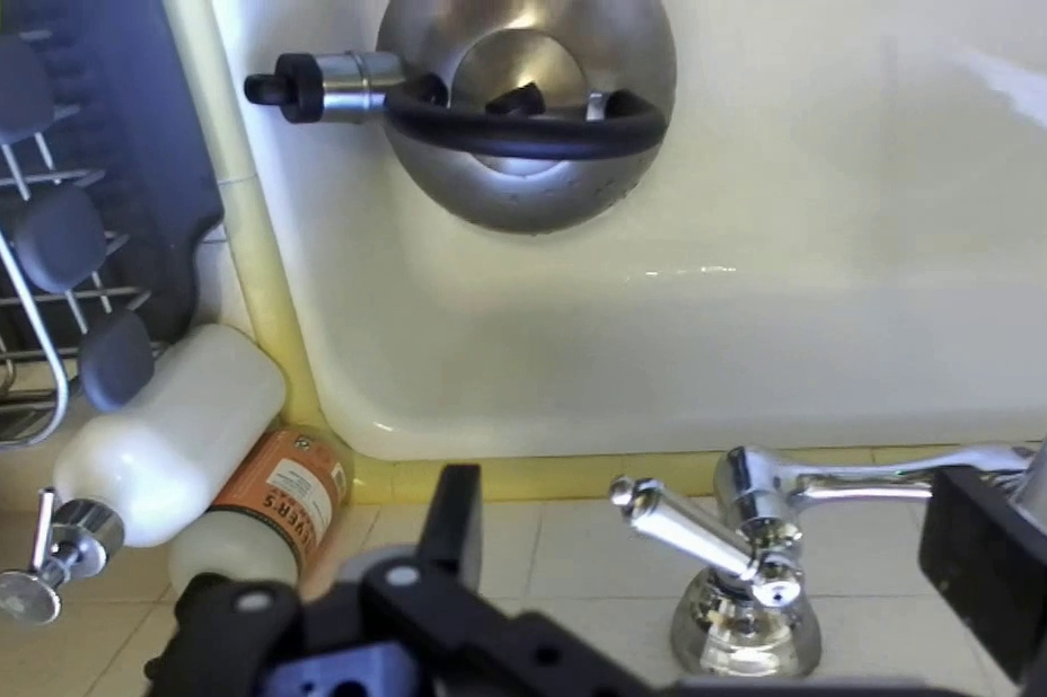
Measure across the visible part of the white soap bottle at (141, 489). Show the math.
Physical size ≈ 6.7 cm
Edges: (84, 425), (178, 531)
Size in pixels = √((178 − 84)² + (531 − 425)²) = 142 px
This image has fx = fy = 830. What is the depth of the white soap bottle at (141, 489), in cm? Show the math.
Distance from the camera = focal length × physical size ÷ size in pixels = 830 × 6.7 ÷ 142 = 39.2 cm
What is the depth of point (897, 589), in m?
0.426
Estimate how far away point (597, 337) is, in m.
0.603
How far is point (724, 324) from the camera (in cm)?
59.3
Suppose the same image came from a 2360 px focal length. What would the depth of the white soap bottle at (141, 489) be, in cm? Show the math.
Distance from the camera = focal length × physical size ÷ size in pixels = 2360 × 6.7 ÷ 142 = 111.4 cm
